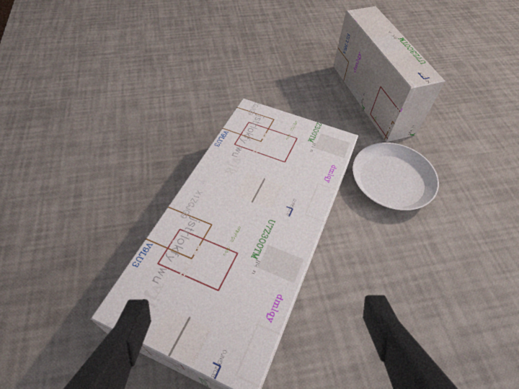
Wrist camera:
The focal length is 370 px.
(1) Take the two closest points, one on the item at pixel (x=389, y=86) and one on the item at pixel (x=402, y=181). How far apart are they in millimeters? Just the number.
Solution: 11
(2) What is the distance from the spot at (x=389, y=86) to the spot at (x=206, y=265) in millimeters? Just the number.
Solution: 230
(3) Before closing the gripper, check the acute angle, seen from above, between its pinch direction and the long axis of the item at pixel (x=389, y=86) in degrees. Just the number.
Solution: 73
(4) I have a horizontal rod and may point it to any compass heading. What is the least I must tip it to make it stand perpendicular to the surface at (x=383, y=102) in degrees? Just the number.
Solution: 0
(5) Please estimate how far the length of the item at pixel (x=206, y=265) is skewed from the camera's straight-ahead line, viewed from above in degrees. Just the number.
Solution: 21
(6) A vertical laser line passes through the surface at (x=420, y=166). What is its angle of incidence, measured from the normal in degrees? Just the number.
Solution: 44
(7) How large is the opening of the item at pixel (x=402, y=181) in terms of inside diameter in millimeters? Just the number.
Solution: 72
